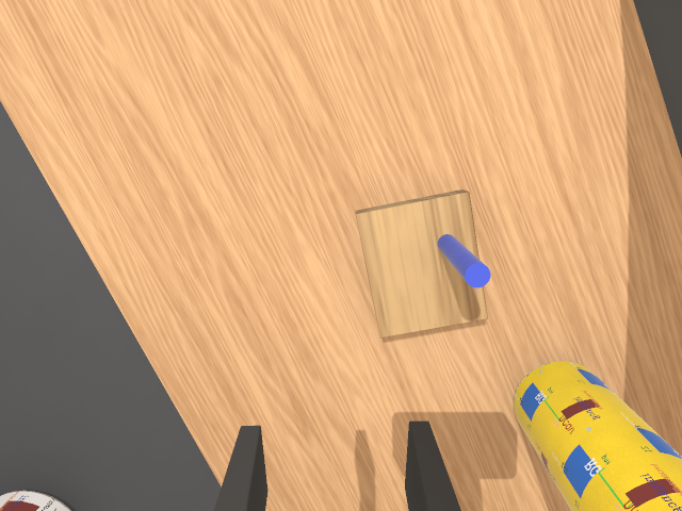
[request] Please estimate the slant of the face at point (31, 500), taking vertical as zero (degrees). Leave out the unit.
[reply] 0
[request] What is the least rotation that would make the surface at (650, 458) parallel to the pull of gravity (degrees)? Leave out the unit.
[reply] 0
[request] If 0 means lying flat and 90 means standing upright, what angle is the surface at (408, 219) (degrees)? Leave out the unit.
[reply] 0
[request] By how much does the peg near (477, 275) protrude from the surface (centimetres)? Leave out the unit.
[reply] 6.7
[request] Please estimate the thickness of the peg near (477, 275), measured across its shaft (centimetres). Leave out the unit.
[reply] 1.0
